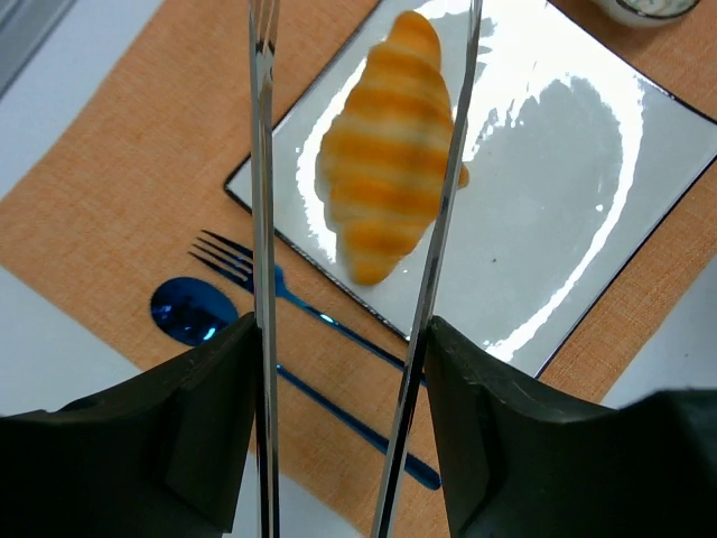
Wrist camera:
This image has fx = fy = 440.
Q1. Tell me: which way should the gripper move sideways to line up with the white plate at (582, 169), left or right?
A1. Right

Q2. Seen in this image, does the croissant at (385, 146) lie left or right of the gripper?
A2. Right

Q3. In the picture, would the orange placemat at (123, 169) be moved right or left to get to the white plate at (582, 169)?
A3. Right

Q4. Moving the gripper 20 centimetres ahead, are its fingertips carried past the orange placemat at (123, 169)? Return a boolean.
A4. True

